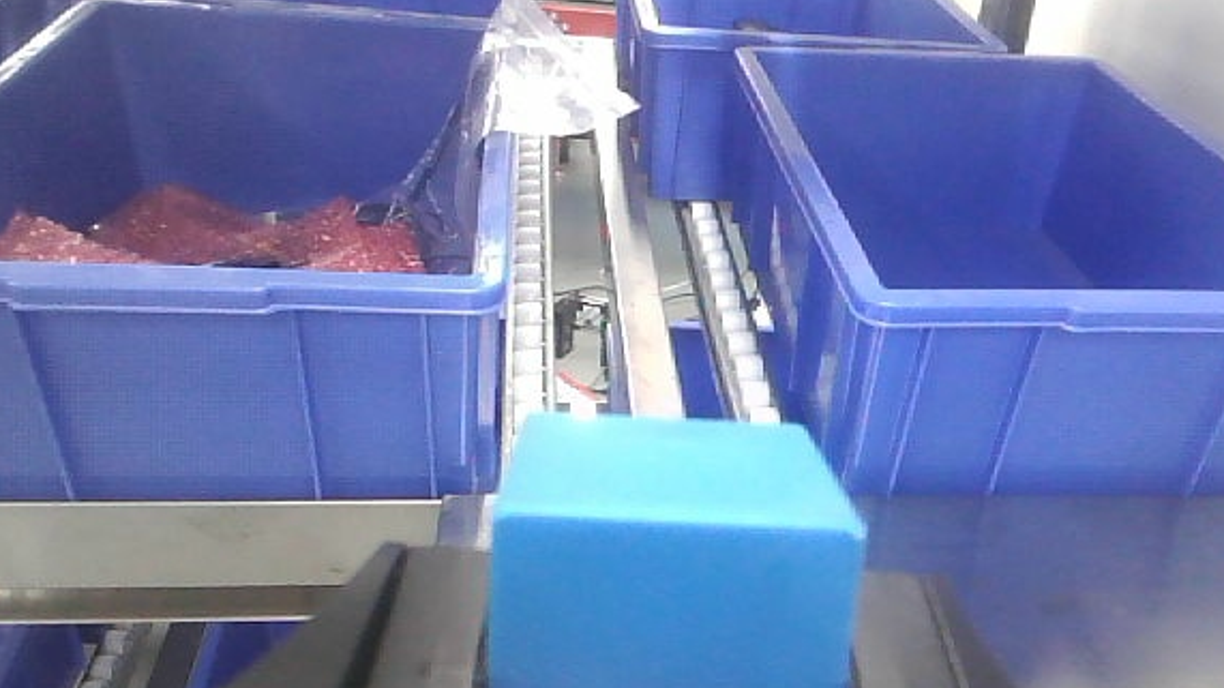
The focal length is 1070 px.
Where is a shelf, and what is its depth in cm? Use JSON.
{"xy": [196, 545], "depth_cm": 62.7}
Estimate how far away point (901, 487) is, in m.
0.666
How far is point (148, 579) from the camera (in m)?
0.642
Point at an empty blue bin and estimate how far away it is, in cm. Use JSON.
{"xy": [1051, 264], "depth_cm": 99.0}
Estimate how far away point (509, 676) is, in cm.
9.9
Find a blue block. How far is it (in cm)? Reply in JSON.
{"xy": [676, 629], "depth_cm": 9.6}
